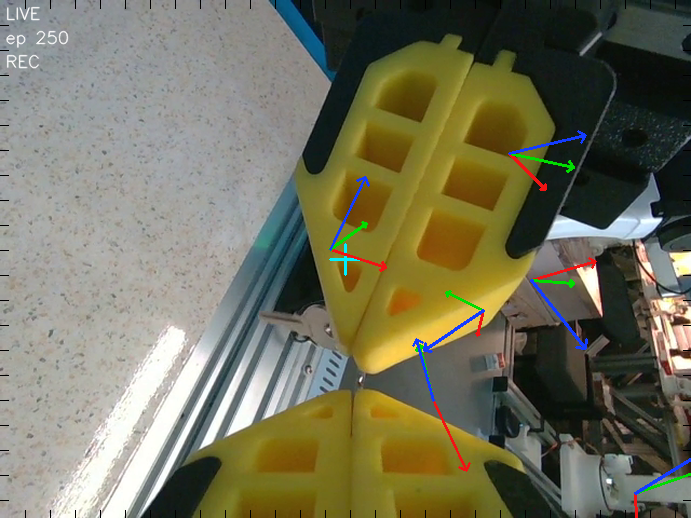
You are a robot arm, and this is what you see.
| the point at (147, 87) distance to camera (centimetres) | 38.3 |
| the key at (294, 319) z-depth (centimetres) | 43.4 |
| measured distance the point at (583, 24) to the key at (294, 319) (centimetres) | 38.2 |
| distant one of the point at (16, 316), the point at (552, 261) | point at (552, 261) |
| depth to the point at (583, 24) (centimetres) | 8.1 |
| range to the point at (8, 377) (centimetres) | 26.2 |
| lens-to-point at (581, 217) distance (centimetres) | 13.0 |
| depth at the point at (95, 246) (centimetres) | 31.8 |
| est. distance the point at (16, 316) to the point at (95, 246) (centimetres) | 7.0 |
